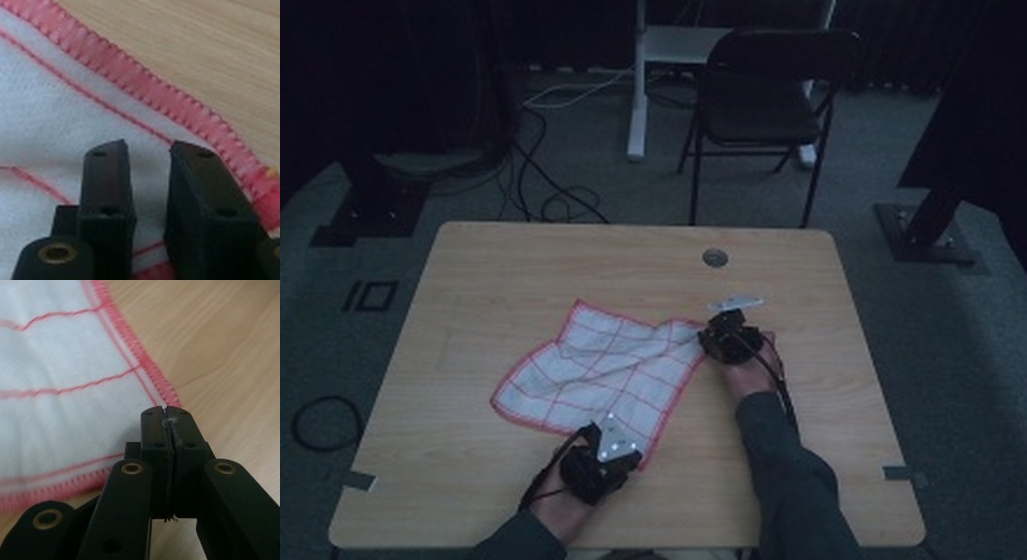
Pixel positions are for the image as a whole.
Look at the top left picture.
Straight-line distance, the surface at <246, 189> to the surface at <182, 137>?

approx 1.8 cm

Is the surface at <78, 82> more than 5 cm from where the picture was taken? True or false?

true

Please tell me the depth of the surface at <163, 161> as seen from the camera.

Roughly 10.1 cm from the viewpoint.

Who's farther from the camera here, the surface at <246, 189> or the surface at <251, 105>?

The surface at <251, 105>.

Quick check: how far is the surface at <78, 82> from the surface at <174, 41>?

About 3.9 cm apart.

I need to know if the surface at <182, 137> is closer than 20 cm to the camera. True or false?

true

